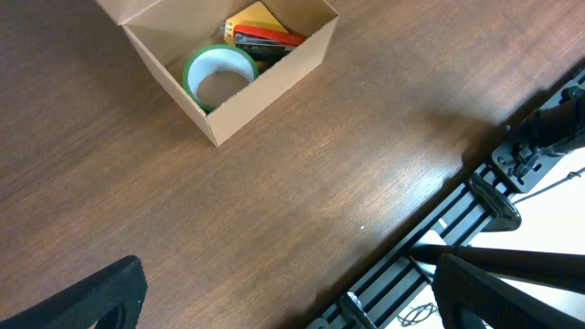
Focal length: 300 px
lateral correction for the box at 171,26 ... left
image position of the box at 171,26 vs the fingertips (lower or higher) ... higher
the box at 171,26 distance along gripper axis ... 31.3 cm
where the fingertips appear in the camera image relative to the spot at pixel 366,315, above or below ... above
